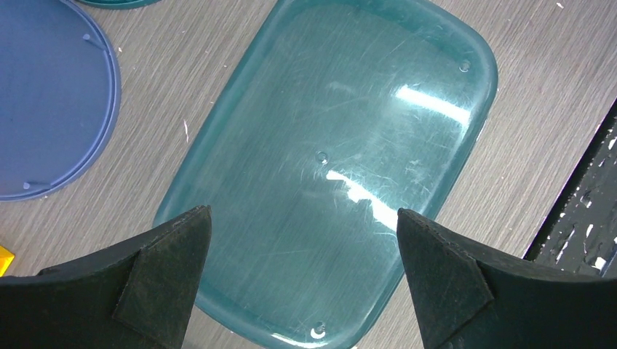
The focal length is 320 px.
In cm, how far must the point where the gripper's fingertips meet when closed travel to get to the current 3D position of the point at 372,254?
11.5

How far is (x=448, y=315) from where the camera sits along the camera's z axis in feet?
0.312

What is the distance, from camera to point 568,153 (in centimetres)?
32.1

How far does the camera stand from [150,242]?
97 millimetres

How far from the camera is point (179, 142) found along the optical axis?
1.127 feet

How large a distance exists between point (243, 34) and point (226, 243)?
23.1cm

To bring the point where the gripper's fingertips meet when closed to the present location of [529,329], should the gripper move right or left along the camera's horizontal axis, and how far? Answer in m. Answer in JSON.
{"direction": "right", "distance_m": 0.046}

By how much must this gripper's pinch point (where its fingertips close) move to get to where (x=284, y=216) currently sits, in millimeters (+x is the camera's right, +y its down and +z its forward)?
(-16, 13, 98)

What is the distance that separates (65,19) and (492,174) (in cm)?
48.5

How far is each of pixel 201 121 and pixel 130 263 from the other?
282 mm

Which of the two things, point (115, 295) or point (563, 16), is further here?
point (563, 16)

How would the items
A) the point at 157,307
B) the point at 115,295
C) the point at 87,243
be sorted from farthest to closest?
1. the point at 87,243
2. the point at 157,307
3. the point at 115,295

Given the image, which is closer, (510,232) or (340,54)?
(340,54)

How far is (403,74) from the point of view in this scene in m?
0.249

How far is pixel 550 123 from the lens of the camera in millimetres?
323

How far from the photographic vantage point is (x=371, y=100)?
24.9 centimetres

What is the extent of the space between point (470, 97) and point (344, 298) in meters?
0.186

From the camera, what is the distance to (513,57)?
32.9 cm

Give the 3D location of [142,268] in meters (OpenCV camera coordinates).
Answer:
(-0.047, 0.026, 0.088)

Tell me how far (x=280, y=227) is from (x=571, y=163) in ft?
1.005

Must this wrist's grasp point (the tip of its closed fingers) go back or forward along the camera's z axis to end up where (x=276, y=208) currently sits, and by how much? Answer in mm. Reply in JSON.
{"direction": "forward", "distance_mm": 99}

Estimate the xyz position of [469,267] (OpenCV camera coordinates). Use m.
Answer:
(0.043, 0.024, 0.083)

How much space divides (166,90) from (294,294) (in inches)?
10.17

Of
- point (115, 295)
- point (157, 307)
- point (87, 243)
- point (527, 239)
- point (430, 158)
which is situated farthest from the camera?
point (87, 243)

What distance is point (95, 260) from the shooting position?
8.3 cm

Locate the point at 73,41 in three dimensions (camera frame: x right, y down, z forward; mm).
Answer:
(-253, -146, 335)

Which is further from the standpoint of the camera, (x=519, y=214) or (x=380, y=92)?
(x=519, y=214)
